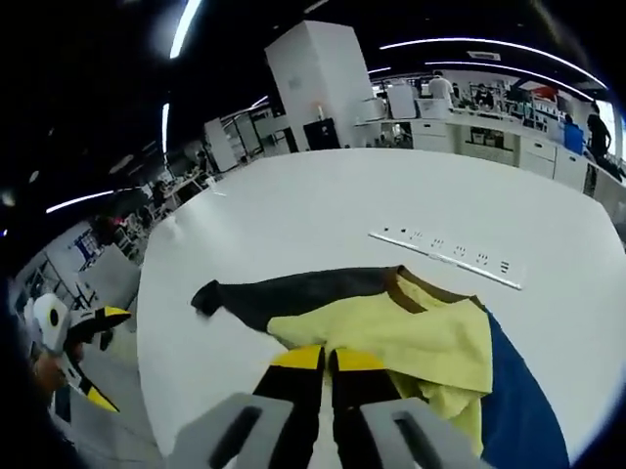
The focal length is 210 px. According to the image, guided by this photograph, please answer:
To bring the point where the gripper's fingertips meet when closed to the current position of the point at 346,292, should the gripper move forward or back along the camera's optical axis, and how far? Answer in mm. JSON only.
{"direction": "forward", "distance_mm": 169}

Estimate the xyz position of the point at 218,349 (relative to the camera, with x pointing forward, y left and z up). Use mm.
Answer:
(280, 172, -162)

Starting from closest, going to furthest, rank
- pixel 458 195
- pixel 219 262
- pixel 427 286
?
1. pixel 427 286
2. pixel 458 195
3. pixel 219 262

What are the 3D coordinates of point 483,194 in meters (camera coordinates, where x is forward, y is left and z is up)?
(0.389, -0.402, 0.140)

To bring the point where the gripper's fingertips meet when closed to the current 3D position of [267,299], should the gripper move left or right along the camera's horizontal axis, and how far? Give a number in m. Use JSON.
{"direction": "left", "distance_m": 0.101}

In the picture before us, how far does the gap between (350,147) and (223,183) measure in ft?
5.878

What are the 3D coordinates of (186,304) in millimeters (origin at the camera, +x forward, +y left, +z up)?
(393, 318, -125)

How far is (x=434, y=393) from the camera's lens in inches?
5.51

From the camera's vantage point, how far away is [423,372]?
14.8cm

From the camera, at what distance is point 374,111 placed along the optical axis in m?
1.966

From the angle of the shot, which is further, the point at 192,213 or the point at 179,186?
the point at 179,186

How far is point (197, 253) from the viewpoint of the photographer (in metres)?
0.576

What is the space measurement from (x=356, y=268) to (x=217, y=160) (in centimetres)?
596.9

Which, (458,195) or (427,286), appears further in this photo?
(458,195)

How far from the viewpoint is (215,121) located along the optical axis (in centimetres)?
436.3

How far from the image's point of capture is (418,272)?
11.60 inches

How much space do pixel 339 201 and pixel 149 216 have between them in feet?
18.472

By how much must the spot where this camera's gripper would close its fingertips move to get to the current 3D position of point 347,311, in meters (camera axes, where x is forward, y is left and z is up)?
(0.135, -0.021, -0.025)

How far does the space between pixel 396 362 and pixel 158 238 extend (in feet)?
4.243

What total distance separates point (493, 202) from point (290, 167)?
932mm

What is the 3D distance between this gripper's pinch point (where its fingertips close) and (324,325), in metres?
0.130

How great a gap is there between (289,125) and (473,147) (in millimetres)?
3406

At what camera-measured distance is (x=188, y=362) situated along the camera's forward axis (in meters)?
0.268

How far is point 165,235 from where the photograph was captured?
90.4 cm

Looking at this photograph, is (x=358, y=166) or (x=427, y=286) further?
(x=358, y=166)

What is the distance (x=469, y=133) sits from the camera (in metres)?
2.831

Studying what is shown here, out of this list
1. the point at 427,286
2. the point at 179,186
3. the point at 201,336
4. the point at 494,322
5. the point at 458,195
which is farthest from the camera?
the point at 179,186
